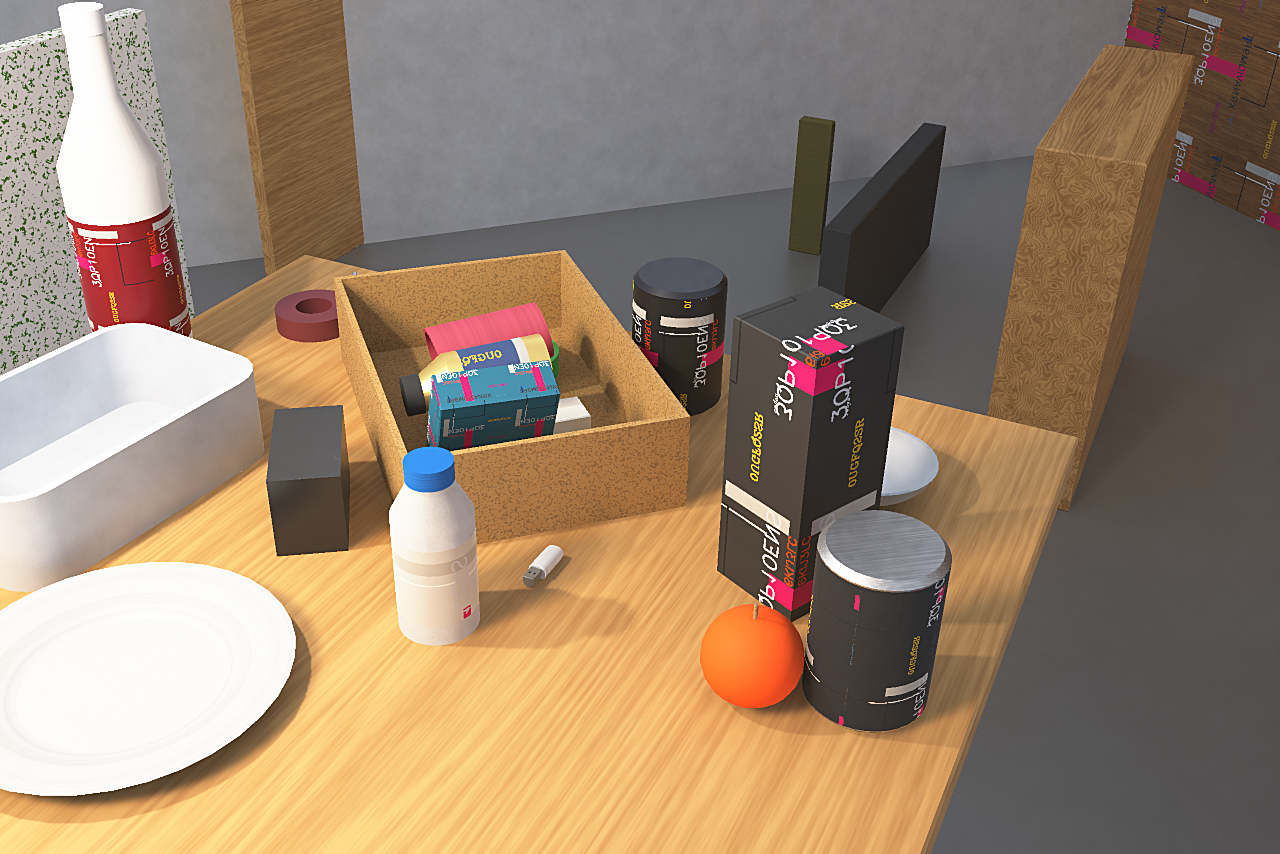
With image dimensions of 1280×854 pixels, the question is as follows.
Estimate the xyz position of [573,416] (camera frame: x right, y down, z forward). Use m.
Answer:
(-0.050, -0.008, 0.998)

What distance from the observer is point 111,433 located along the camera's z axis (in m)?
1.022

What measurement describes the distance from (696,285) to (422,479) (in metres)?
0.333

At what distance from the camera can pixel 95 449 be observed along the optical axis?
1.002 m

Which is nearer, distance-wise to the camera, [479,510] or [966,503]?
[479,510]

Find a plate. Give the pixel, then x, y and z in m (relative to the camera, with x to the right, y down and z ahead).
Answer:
(134, 674), at (-0.299, 0.147, 0.788)

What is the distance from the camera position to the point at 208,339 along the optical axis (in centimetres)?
116.5

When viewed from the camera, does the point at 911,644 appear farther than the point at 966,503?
No

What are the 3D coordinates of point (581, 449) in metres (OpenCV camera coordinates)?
(-0.040, 0.015, 0.904)

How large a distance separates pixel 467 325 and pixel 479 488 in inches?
7.55

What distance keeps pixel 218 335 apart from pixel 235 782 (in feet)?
1.795

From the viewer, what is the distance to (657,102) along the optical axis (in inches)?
150.83

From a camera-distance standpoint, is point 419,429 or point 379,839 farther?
point 419,429

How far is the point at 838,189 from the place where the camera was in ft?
13.590

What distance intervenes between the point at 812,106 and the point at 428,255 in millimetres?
1274

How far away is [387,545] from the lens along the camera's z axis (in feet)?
2.989

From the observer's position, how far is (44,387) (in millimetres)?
988

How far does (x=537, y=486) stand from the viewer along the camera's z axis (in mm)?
907
